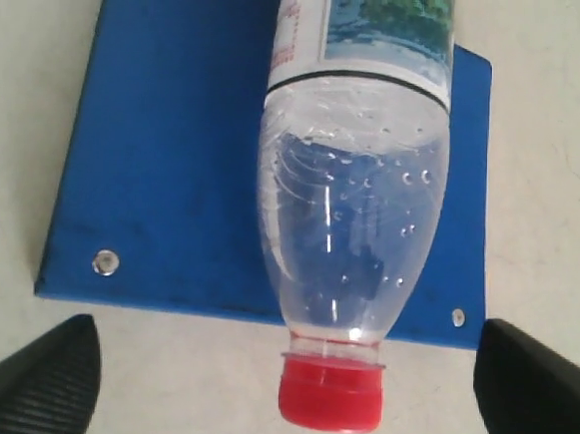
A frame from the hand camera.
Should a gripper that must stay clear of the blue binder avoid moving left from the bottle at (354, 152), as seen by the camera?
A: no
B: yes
B: yes
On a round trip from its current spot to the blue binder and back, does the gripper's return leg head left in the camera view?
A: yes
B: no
B: no
